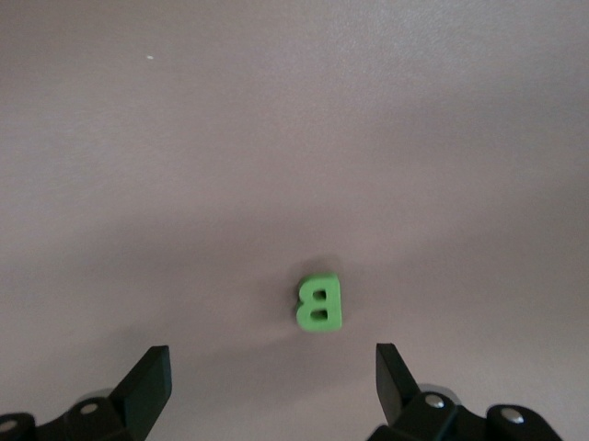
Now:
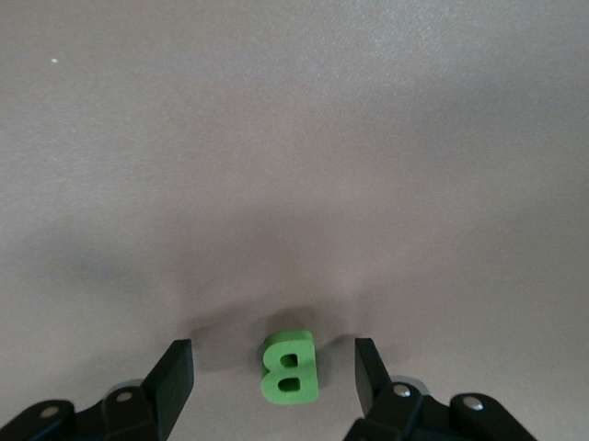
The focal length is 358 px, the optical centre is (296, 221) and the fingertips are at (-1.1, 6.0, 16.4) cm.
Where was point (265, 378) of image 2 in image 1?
[300, 309]
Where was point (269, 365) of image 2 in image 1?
[303, 298]
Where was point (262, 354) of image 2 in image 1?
[299, 288]
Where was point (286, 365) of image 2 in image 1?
[317, 298]
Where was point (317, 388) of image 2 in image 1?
[340, 319]
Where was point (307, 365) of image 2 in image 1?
[334, 299]
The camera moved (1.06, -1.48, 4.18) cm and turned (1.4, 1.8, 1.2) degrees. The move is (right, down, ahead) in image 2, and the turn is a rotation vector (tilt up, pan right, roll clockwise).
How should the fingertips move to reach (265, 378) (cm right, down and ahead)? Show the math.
Same point in image 1: (300, 309)
Lens distortion: small
Without the rotation = (300, 309) rotated by (-1.4, -1.8, -1.2) degrees = (291, 318)
Shift in y = 318 − 378 = -60 px
Pixels from centre = 318 − 221 = 97 px
Depth = (focal length × move down − pixels from centre × move ahead) / shift = (358 × (-1.48) − 97 × 4.18) / (-60) = (-529.84 − 405.46) / (-60) = -935.3 / (-60) = 15.6 cm
Right of the camera = (x − centre x) × depth / focal length = (265 − 296) × 15.6 / 358 = -1.4 cm
Down from the camera = (y − centre y) × depth / focal length = (378 − 221) × 15.6 / 358 = 6.8 cm
From the fingertips = (right, down, depth) − fingertips = (-1.4, 6.8, 15.6) − (-1.1, 6.0, 16.4) = (-0.3, 0.8, -0.8) cm
Between the fingers? yes
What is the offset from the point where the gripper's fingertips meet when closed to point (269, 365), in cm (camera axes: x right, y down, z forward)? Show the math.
Same point in image 1: (303, 298)
Lens distortion: small
Without the rotation = (303, 298) rotated by (-1.4, -1.8, -1.2) degrees = (293, 307)
Shift in y = 307 − 365 = -58 px
Pixels from centre = 307 − 221 = 86 px
Depth = (focal length × move down − pixels from centre × move ahead) / shift = (358 × (-1.48) − 86 × 4.18) / (-58) = (-529.84 − 359.48) / (-58) = -889.32 / (-58) = 15.3 cm
Right of the camera = (x − centre x) × depth / focal length = (269 − 296) × 15.3 / 358 = -1.2 cm
Down from the camera = (y − centre y) × depth / focal length = (365 − 221) × 15.3 / 358 = 6.2 cm
From the fingertips = (right, down, depth) − fingertips = (-1.2, 6.2, 15.3) − (-1.1, 6.0, 16.4) = (-0.1, 0.2, -1.1) cm
Between the fingers? yes
